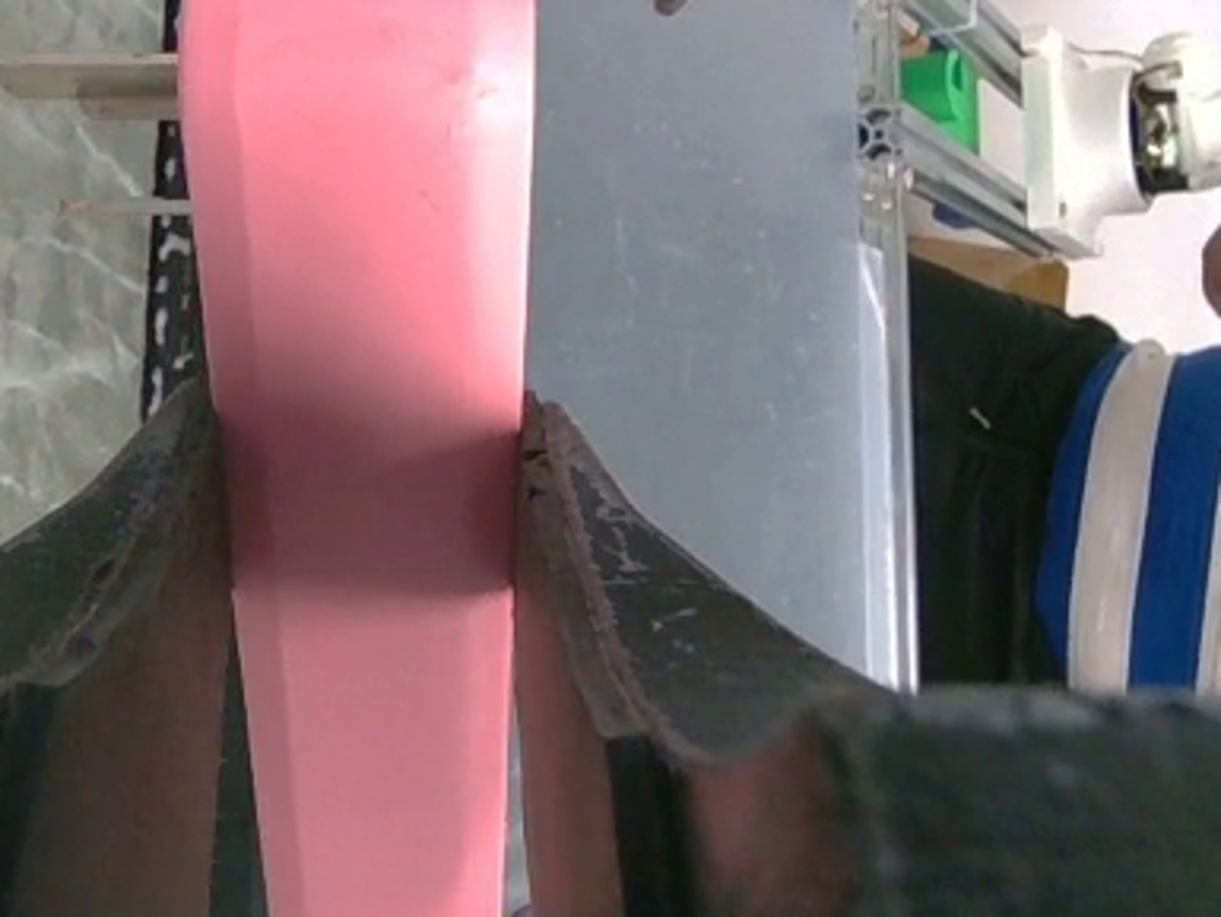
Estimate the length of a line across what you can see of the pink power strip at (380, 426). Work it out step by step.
Real span ≈ 2.8 cm
Edge pixels: (223, 426), (518, 426)
Apparent span = 518 - 223 = 295 px
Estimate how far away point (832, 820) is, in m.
0.037
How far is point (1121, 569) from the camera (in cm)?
93.2
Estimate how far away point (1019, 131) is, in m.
0.977
